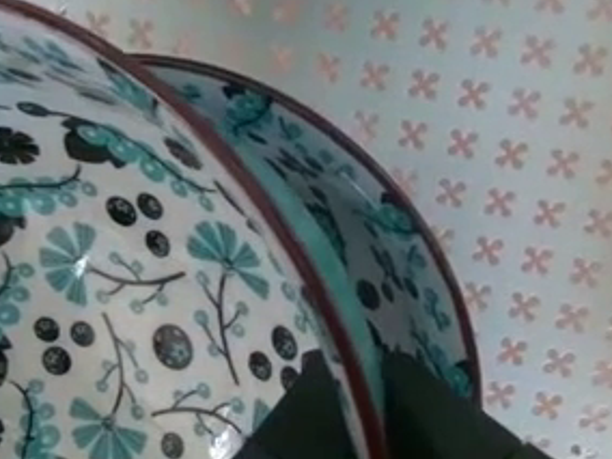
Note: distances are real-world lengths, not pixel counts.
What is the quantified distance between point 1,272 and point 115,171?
4.3 cm

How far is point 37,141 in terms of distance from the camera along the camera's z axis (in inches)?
6.16

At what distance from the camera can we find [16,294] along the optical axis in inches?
6.75

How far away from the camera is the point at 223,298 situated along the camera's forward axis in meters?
0.16

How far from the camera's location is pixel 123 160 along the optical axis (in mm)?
155

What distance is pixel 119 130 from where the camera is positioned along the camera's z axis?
0.494 feet

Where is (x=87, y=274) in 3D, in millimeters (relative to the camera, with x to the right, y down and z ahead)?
(-53, 11, 169)

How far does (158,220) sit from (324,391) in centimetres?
8.2

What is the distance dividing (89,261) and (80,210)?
1.3cm

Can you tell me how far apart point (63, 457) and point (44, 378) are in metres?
0.02

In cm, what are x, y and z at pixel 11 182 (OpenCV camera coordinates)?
(-6.9, -1.1, 16.4)

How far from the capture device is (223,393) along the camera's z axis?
16.1 cm

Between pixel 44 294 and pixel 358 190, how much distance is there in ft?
0.27

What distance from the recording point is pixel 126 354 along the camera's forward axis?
0.553 feet

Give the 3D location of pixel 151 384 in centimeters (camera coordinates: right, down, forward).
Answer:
(-3.8, 3.8, 16.7)

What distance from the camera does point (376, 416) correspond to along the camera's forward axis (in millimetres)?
82

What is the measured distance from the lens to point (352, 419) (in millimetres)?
81
